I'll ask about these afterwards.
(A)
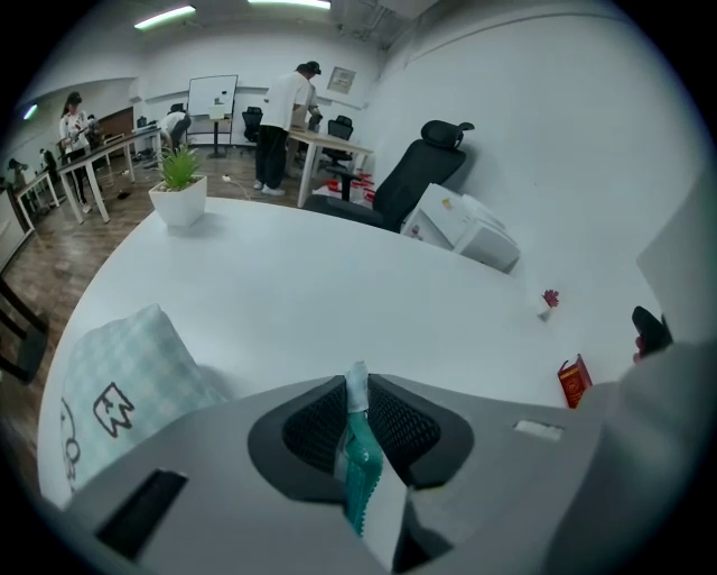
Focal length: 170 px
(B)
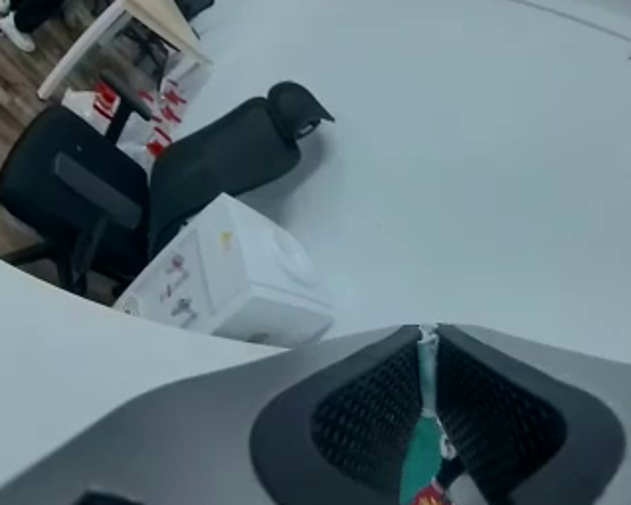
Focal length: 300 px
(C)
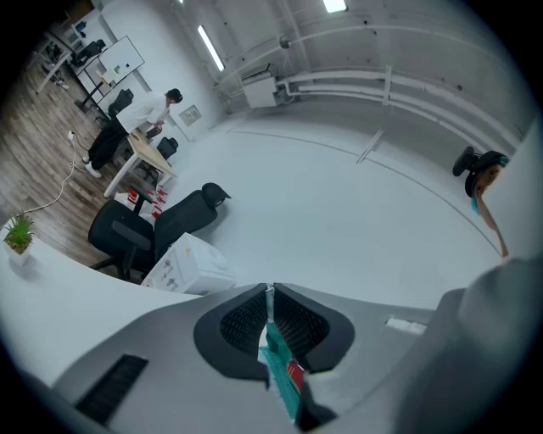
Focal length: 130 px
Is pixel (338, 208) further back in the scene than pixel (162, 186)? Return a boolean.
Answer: false
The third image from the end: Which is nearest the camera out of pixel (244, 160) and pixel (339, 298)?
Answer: pixel (339, 298)
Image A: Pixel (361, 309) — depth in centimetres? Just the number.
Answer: 16.3
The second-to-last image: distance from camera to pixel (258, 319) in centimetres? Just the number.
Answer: 66.7
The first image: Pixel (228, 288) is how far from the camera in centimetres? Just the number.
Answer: 12.6
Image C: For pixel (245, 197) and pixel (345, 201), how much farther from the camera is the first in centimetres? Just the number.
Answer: 33.2
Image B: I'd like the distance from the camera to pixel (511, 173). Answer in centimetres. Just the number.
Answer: 65.7
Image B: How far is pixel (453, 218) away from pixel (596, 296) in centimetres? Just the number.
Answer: 39.8
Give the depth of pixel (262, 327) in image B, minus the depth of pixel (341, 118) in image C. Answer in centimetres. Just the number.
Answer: -71.5
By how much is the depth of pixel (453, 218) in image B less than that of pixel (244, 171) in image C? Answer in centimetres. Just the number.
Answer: 61.3
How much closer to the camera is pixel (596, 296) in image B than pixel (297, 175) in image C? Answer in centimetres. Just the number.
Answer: 56.9
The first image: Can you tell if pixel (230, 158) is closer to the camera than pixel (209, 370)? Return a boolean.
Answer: false
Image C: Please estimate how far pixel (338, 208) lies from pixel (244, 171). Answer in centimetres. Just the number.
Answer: 102.0
